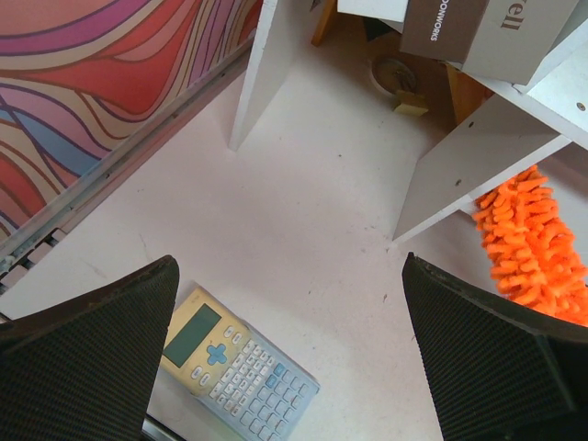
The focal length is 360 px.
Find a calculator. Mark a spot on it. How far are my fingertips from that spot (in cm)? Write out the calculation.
Where the fingertips would meet: pixel (289, 263), depth ≈ 14.9 cm
Calculator: pixel (231, 367), depth ≈ 34.1 cm
Ahead = object depth - fingertip depth = 34.1 - 14.9 = 19.2 cm
Right of the fingertips ≈ -5.7 cm
Down from the fingertips ≈ 12.2 cm
Straight-line distance = sqrt(ahead^2 + right^2 + down^2) = sqrt(19.2^2 + (-5.7)^2 + 12.2^2) = 23.5 cm
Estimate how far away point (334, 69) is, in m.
0.570
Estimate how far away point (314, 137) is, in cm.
50.3
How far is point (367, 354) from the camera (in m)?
0.403
